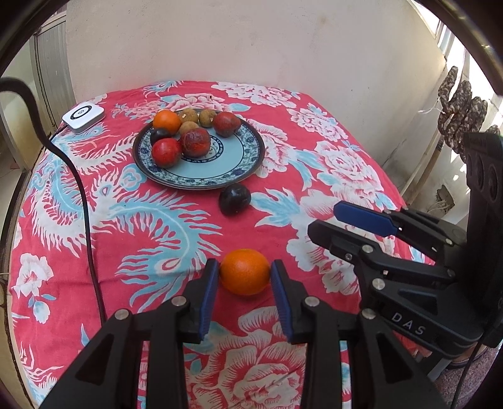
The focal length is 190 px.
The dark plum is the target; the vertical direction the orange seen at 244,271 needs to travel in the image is up.
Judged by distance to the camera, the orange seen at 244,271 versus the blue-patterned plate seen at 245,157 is closer.
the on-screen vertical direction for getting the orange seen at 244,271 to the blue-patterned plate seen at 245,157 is up
